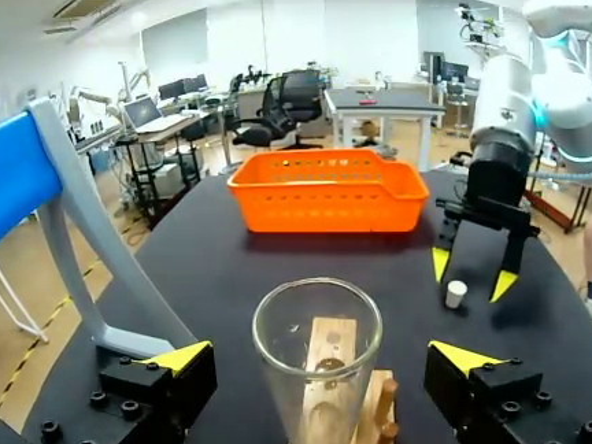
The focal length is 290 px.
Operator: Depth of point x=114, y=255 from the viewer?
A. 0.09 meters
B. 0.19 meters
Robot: B
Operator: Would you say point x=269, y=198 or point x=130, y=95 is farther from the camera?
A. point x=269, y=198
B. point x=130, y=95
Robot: B
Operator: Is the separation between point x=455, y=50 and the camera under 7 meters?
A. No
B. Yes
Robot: B
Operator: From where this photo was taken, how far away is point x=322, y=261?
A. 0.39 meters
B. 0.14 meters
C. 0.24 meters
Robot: A
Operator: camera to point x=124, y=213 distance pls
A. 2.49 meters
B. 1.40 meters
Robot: A
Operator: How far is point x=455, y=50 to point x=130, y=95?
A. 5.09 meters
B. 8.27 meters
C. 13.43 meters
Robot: A
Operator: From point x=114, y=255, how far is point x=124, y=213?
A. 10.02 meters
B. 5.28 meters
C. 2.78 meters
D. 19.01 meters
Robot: C
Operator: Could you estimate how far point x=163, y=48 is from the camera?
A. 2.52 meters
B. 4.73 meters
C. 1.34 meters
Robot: B
